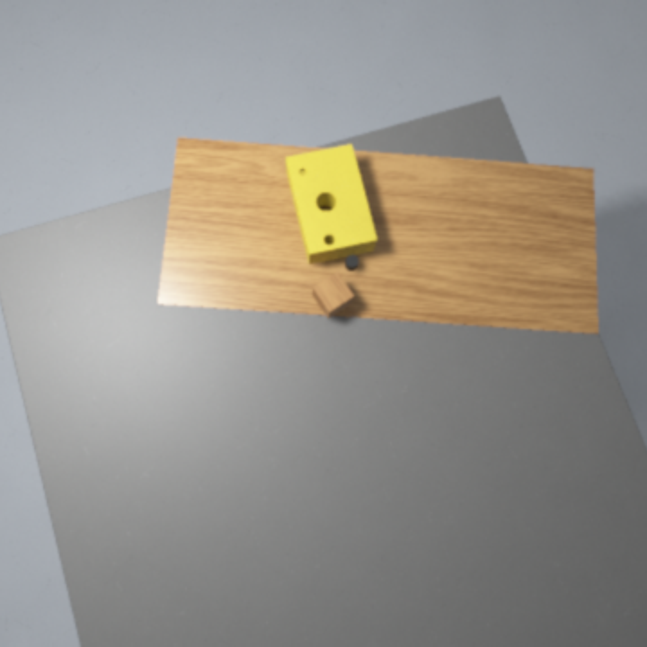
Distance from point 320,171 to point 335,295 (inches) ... 7.5
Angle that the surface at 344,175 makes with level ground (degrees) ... 0
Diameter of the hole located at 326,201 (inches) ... 1.2
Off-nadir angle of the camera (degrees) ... 13
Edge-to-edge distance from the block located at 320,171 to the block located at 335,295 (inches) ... 1.3
